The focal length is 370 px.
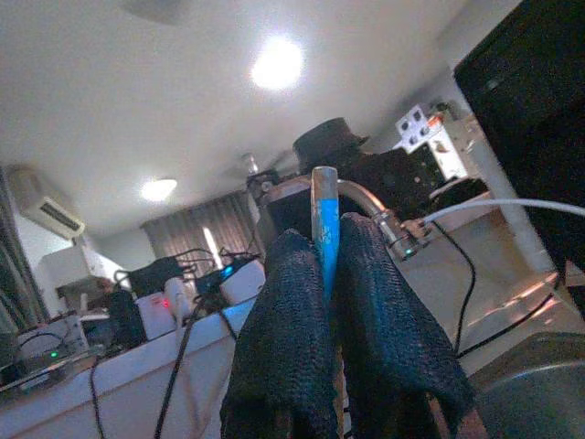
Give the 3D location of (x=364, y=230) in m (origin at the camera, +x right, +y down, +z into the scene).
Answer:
(0.016, 0.002, 0.086)

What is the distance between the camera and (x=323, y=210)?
8.9cm

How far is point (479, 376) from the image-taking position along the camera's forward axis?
0.532m

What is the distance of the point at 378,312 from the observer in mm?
64

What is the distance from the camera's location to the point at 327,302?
0.082 meters

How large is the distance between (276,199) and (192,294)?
23.9 centimetres

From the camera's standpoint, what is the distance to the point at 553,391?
491 mm

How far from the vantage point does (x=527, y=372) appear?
0.504 meters

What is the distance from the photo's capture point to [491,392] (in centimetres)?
50.5

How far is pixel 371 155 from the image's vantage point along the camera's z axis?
2.402ft

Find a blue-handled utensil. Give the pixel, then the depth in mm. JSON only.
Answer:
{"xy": [324, 230], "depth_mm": 87}

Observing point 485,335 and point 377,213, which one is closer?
point 377,213

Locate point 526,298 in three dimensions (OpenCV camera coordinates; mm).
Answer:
(410, 138, 657)

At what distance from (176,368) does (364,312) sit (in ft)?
1.536

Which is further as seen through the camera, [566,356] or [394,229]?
[566,356]

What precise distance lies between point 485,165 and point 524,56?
16.4 cm

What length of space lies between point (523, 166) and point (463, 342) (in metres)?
0.296
